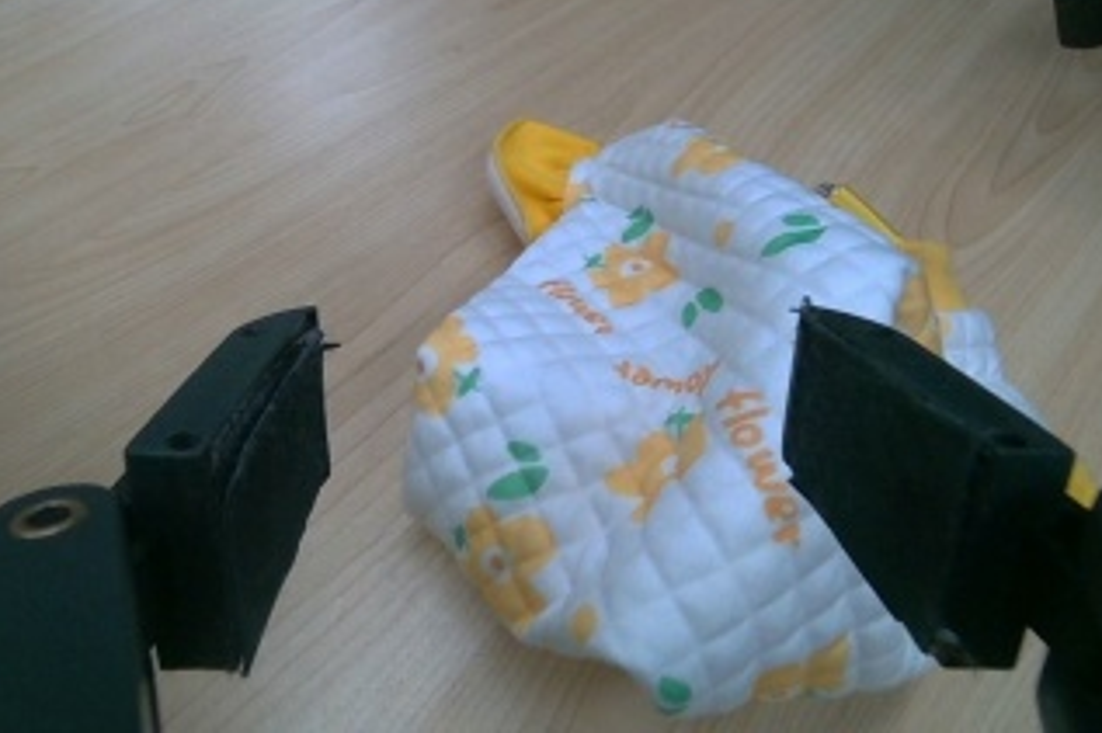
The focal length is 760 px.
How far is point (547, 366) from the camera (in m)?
0.180
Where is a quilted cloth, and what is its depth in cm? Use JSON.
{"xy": [644, 550], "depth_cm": 15.0}
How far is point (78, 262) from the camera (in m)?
0.265
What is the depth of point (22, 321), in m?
0.251
